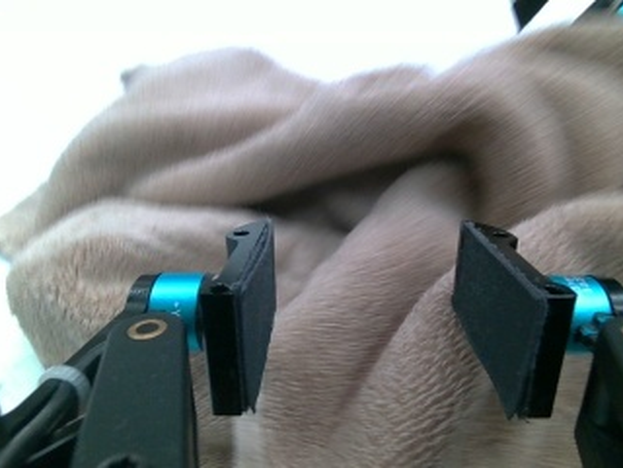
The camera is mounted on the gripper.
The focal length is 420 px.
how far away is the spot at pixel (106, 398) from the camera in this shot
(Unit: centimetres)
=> That's 5.7 cm.
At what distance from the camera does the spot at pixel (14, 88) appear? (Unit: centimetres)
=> I'd say 30.8 cm.
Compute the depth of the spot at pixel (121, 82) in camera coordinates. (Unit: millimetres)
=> 316 mm.
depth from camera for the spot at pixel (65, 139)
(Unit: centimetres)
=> The spot at pixel (65, 139) sits about 27.7 cm away.
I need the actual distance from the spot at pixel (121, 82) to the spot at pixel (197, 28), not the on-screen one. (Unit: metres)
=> The distance is about 0.095 m.
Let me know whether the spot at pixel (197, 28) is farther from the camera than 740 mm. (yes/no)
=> no
